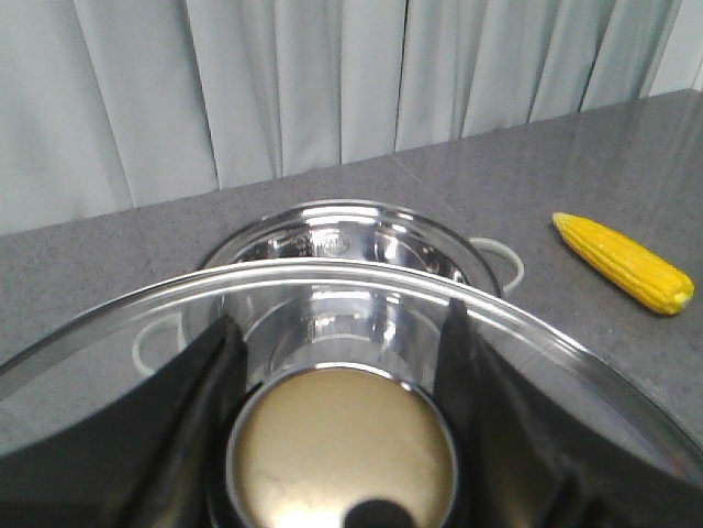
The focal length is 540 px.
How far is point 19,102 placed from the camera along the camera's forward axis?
0.60 metres

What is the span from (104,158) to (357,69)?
349mm

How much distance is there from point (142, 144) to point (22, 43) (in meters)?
0.16

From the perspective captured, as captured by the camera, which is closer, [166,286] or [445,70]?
[166,286]

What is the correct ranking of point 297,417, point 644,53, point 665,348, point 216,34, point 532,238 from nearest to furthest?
point 297,417
point 665,348
point 216,34
point 532,238
point 644,53

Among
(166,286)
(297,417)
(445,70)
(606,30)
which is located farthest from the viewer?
(606,30)

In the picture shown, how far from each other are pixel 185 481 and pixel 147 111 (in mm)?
646

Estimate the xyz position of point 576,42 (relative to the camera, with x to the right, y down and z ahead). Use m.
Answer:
(0.363, -0.319, 0.881)

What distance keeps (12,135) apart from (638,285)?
0.70m

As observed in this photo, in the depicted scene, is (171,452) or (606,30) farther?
(606,30)

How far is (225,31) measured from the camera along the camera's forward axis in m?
0.64

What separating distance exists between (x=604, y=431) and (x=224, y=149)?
647mm

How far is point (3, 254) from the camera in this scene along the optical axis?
652 millimetres

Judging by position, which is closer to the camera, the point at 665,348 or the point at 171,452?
the point at 171,452

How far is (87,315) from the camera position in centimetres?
16.5

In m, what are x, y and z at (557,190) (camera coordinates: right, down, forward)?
(0.289, -0.069, 0.764)

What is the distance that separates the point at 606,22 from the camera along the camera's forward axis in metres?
0.88

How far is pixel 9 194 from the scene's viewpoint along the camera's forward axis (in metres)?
0.65

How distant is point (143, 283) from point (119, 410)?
1.864 ft

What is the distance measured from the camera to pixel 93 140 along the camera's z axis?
0.65 meters

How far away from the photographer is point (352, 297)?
190mm

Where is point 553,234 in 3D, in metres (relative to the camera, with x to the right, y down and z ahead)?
(0.252, -0.006, 0.680)

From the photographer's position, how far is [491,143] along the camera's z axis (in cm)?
88.4
